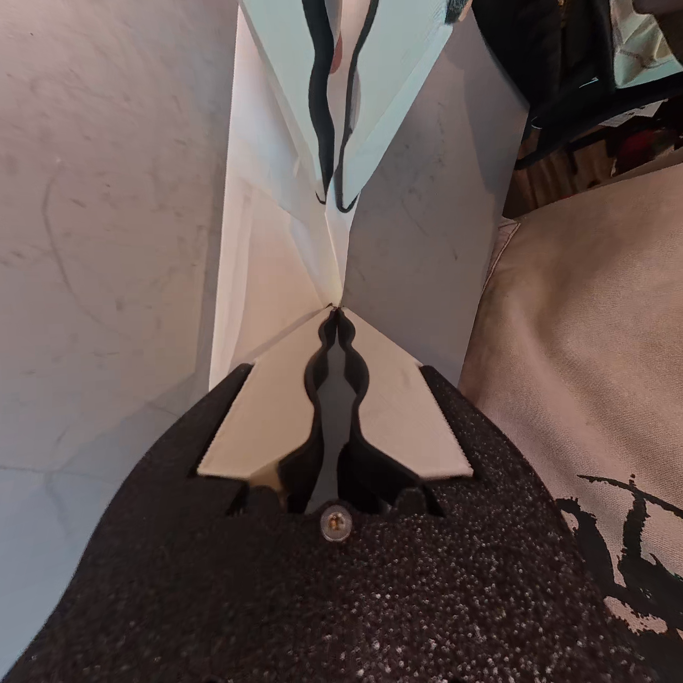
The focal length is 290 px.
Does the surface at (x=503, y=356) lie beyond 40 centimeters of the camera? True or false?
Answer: false
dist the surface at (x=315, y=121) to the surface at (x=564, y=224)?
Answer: 25.9 centimeters
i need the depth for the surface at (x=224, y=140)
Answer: 12.1 centimeters
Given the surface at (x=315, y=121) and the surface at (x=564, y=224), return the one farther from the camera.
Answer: the surface at (x=564, y=224)
